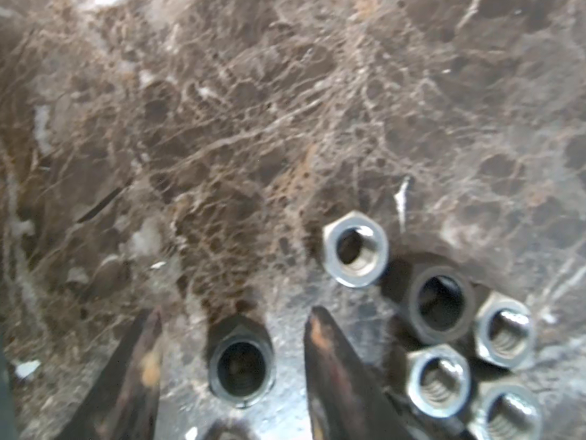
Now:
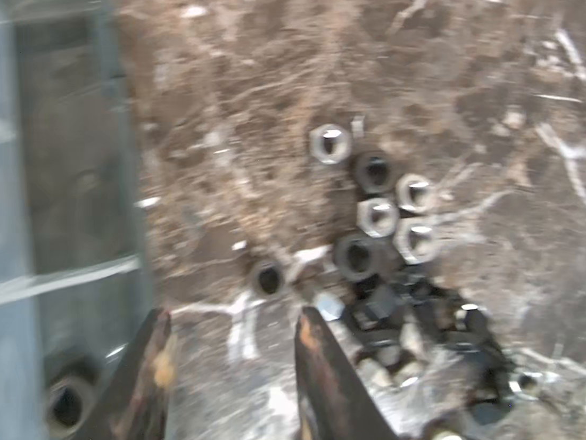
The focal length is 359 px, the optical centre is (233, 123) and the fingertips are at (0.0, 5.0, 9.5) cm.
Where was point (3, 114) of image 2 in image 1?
out of view
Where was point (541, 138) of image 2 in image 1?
out of view
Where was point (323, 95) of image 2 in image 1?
[340, 147]
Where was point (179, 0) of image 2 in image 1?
out of view
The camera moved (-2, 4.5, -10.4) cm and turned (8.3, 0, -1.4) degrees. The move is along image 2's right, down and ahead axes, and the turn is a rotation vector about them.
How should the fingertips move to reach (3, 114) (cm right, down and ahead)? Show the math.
Same point in image 1: out of view, so can't triangulate
Depth by eye ≈ 18.7 cm
Right of the camera = (x - centre x) × depth / focal length = (3 - 233) × 18.7 / 359 = -12.0 cm
Down from the camera = (y - centre y) × depth / focal length = (114 - 123) × 18.7 / 359 = -0.5 cm
Offset = (right, down, depth) - fingertips = (-12.0, -0.5, 18.7) - (0.0, 5.0, 9.5) = (-12.0, -5.5, 9.2) cm
Between the fingers? no
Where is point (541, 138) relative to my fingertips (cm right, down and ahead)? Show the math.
Same point in image 1: out of view, so can't triangulate
Depth by eye ≈ 24.0 cm
Right of the camera ≈ 20.7 cm
Down from the camera ≈ 0.9 cm
Offset = (right, down, depth) - fingertips = (20.7, 0.9, 24.0) - (0.0, 5.0, 9.5) = (20.7, -4.1, 14.5) cm
Between the fingers? no
